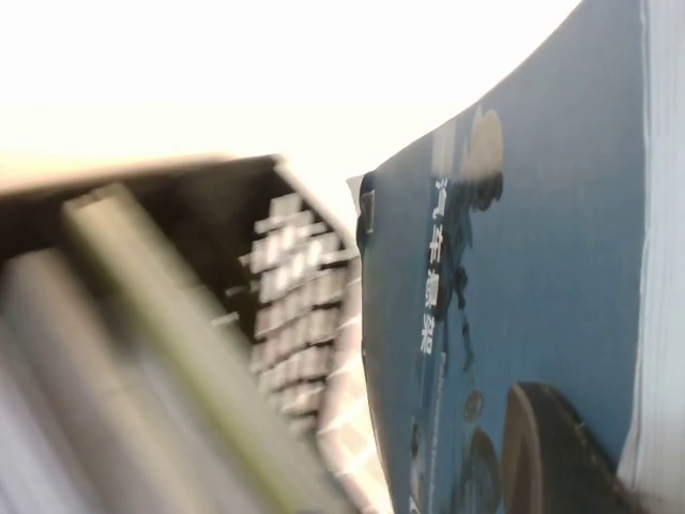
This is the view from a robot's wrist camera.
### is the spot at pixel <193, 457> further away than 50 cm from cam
no

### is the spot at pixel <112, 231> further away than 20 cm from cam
yes

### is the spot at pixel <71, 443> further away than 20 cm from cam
yes

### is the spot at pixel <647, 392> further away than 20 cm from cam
no

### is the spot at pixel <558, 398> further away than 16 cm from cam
no

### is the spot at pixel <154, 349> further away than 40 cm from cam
no

